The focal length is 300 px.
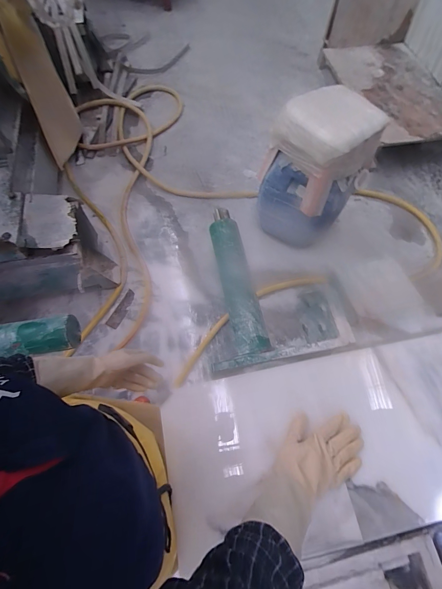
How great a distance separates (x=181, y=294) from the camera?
1476 millimetres

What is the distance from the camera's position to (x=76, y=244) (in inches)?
45.67

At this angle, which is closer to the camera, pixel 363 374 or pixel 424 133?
pixel 363 374

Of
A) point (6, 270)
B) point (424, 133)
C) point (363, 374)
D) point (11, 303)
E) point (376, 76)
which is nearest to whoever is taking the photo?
point (363, 374)

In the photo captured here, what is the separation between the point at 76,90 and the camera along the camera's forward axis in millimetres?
1795

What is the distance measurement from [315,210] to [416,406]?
2.991 ft

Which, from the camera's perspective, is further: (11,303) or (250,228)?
(250,228)

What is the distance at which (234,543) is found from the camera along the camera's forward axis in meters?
0.332

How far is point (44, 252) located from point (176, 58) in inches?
71.62

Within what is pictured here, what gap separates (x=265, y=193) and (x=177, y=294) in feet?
2.090

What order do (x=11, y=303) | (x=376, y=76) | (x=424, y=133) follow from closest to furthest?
(x=11, y=303)
(x=424, y=133)
(x=376, y=76)

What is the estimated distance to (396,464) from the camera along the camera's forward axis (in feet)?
1.743

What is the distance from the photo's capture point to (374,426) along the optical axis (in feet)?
1.832

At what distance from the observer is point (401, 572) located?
574 millimetres

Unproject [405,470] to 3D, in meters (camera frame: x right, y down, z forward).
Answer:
(0.330, 0.315, 0.527)

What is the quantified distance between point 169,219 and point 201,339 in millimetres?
703

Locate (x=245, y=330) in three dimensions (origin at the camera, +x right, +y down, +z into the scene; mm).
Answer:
(62, 89, 737)

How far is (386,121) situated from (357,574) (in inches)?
51.09

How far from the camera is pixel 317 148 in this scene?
3.432 feet

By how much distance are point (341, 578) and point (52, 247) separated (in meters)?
1.220

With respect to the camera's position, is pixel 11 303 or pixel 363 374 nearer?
pixel 363 374

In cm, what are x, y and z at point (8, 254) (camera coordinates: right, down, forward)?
(-79.0, -14.7, 109.7)

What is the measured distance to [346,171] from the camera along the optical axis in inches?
44.56
